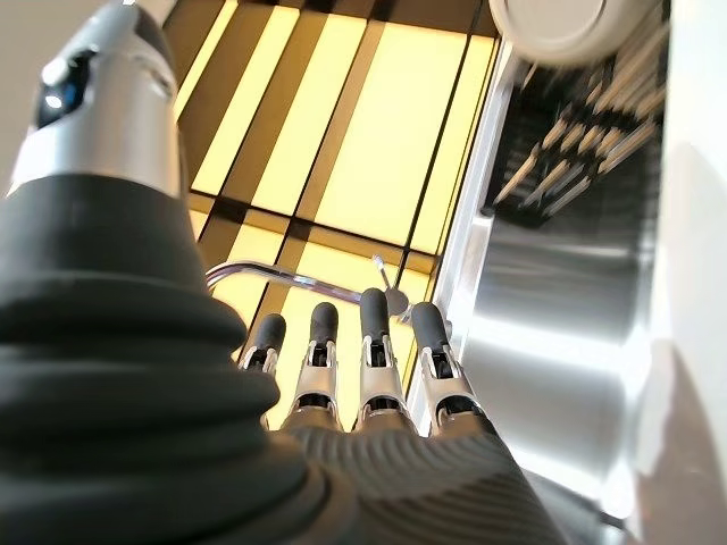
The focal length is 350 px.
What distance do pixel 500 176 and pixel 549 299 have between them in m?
0.179

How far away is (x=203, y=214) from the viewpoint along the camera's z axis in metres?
0.774

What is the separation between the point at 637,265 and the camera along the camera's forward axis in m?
0.462

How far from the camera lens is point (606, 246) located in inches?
18.70

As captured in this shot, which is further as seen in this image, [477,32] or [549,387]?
[477,32]

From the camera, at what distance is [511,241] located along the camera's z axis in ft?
1.649

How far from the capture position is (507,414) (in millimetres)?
463

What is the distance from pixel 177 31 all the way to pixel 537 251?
0.880m

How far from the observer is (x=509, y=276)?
495 mm

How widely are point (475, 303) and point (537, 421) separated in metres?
0.160

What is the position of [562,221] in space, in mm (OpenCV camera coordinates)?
(305, -42, 491)

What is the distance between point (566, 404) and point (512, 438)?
7.9cm

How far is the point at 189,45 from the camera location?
827 mm

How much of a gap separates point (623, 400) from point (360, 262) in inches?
17.43

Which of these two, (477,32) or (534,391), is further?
(477,32)

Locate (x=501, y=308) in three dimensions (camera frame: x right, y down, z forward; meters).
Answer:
(0.222, 0.077, 0.490)

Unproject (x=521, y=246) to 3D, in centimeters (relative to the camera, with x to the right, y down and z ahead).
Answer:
(25.4, -0.8, 49.8)

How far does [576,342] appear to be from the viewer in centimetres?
46.1

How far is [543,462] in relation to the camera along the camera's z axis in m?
0.444

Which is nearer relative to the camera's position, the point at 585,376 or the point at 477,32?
the point at 585,376

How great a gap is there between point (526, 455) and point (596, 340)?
6.71 inches
